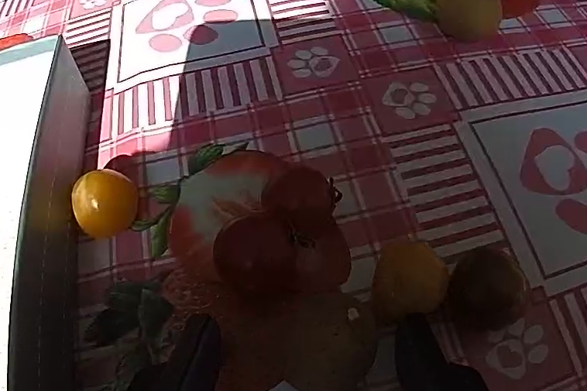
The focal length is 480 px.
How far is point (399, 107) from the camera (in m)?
0.17
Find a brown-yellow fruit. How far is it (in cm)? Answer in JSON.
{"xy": [470, 10], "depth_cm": 16.5}
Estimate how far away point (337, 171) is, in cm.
15.3
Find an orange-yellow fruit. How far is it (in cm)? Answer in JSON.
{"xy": [104, 195], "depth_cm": 13.3}
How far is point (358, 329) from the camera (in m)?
0.11
